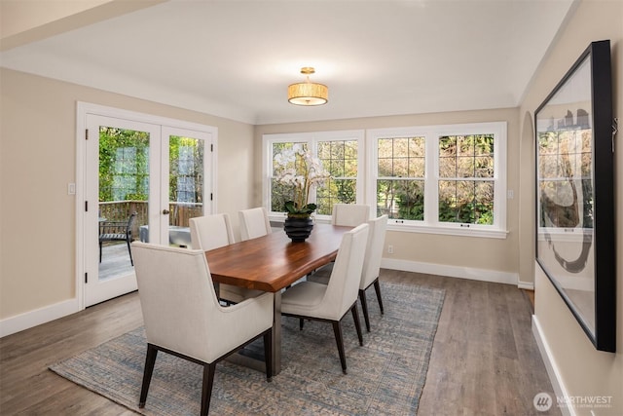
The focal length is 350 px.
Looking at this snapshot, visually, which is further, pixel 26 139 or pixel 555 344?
pixel 26 139

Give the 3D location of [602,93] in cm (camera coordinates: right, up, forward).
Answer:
(109, 43, 131)

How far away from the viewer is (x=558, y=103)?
195 cm

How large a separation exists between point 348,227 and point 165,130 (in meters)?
2.53

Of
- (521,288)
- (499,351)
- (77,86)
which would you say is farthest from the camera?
(521,288)

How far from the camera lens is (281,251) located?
109 inches

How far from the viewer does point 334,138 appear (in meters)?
5.41

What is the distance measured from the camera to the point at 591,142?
4.50ft

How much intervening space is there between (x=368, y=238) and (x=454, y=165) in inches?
95.5

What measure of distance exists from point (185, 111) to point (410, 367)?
13.0 feet

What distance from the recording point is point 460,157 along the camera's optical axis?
15.4 feet

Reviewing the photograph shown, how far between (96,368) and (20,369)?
52cm

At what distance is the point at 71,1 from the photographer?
5.95ft

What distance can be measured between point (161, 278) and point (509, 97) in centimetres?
439

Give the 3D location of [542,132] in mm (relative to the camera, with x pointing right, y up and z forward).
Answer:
(1561, 506, 2355)

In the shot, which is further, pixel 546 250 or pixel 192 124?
pixel 192 124

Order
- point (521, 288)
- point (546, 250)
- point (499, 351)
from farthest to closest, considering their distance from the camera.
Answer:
point (521, 288) > point (499, 351) > point (546, 250)

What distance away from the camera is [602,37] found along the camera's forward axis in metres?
1.45

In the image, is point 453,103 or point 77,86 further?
point 453,103

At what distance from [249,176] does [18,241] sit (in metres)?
3.39

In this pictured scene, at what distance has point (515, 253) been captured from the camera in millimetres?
4398

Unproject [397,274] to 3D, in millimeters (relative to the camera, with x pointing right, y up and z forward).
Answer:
(1197, -920, 4848)

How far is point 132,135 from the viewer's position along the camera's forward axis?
3.93 metres
